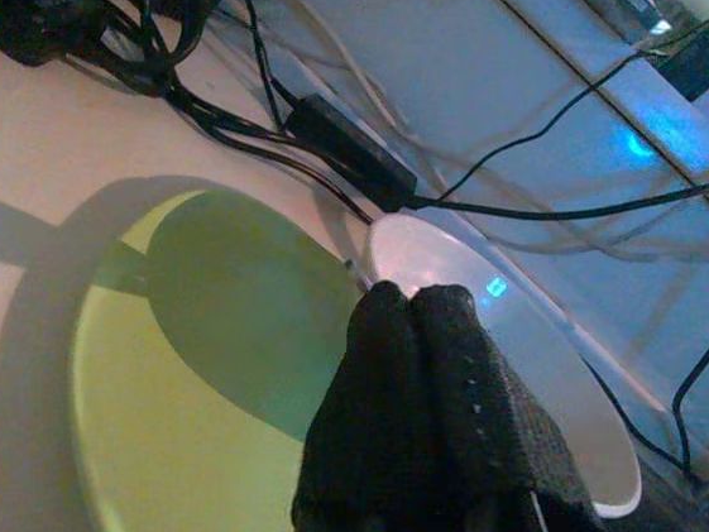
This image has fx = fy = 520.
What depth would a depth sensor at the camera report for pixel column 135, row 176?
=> about 25.8 centimetres
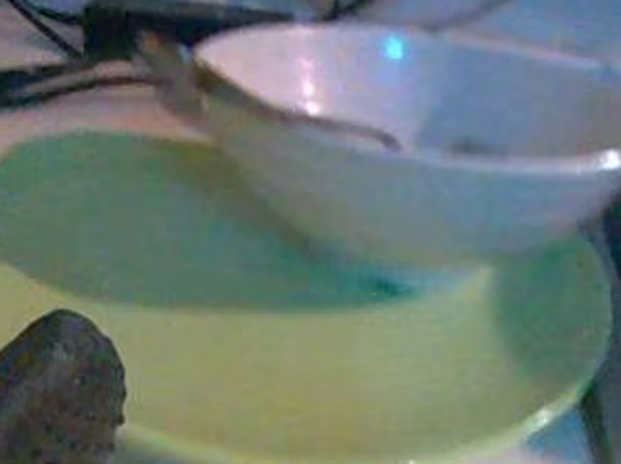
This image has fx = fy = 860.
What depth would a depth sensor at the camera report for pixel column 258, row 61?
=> about 33.2 centimetres
